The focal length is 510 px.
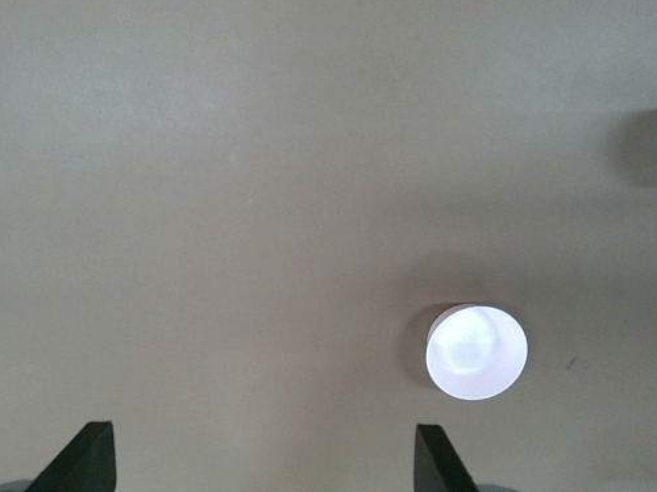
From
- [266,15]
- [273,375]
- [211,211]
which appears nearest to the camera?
[266,15]

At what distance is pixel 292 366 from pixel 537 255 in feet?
1.083

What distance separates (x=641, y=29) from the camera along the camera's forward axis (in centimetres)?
58.2

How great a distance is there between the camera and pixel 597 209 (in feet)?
2.041

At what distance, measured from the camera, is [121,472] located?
0.670 m

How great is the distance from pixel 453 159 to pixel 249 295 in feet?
0.954

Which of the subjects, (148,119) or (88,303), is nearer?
(148,119)

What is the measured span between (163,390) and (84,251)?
0.203m

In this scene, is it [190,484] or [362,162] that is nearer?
[362,162]

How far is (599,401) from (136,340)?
1.980 ft

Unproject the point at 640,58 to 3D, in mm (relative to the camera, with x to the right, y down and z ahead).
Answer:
(343, -206, 588)

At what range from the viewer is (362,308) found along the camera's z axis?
25.01 inches

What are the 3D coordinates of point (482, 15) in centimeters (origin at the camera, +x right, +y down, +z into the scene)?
(16.6, -25.1, 57.1)

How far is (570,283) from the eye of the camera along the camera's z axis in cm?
64.0

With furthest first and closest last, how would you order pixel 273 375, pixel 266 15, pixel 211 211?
pixel 273 375
pixel 211 211
pixel 266 15

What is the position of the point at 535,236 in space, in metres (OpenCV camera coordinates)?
(0.246, -0.011, 0.626)

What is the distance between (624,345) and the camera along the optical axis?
660mm

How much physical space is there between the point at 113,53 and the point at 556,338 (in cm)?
63.0

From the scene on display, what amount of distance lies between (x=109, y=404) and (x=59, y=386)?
0.227 ft

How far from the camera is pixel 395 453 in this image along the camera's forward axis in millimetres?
679

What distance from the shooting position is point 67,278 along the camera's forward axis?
0.611 metres

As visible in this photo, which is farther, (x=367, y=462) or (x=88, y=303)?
(x=367, y=462)

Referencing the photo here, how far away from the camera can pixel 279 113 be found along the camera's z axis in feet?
1.913
